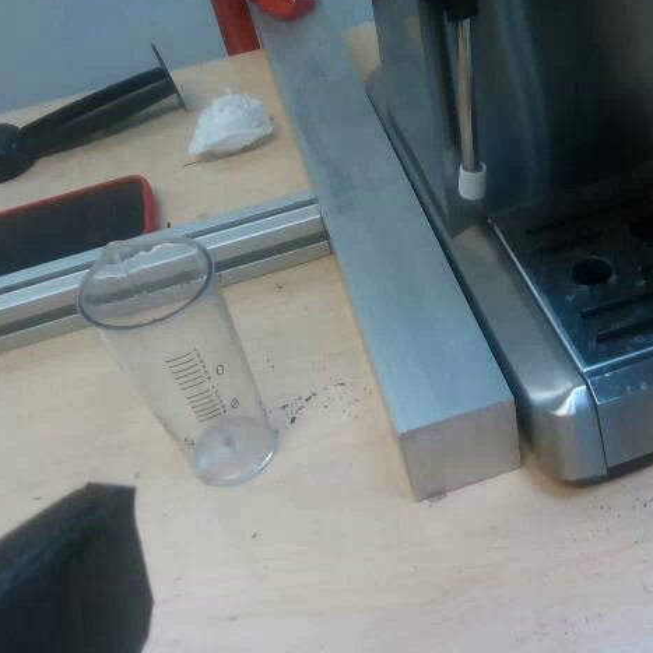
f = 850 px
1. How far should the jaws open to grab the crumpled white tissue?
roughly 0.053 meters
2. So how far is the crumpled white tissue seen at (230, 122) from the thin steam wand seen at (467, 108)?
roughly 0.254 meters
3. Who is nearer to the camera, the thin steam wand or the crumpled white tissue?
the thin steam wand
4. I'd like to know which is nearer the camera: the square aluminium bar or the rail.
the square aluminium bar
